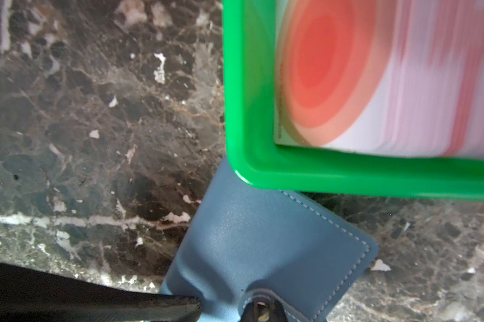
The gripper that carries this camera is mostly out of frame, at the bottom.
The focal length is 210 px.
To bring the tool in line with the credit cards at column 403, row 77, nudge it right.
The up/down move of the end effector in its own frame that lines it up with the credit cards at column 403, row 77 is 8.8 centimetres up.
